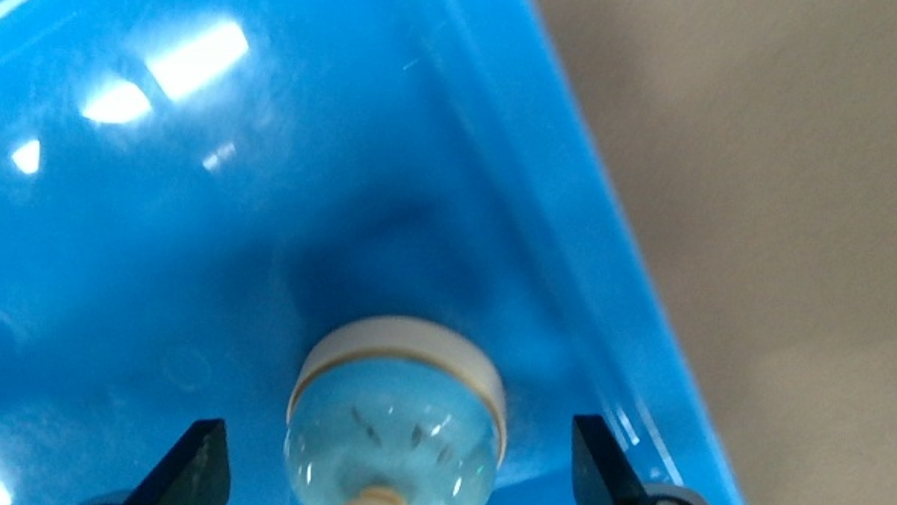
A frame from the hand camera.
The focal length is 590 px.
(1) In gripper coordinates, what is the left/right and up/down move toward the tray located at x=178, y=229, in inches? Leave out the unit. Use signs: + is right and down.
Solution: [-2.4, -2.2]
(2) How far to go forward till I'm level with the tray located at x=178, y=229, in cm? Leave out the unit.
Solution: 0.5
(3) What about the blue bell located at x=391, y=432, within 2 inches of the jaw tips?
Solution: yes
